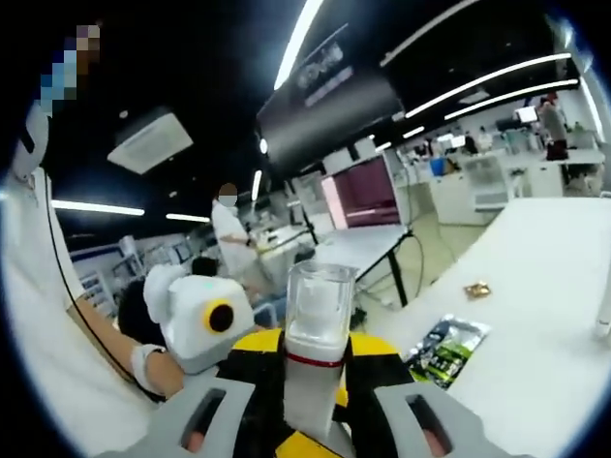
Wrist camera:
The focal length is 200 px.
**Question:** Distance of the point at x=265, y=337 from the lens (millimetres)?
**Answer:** It's 93 mm away.

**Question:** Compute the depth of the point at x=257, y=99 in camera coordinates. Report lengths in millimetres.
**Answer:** About 2289 mm.

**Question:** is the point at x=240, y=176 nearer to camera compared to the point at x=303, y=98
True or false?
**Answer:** false

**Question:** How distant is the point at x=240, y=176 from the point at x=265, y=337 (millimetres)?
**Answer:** The distance is about 4445 mm.

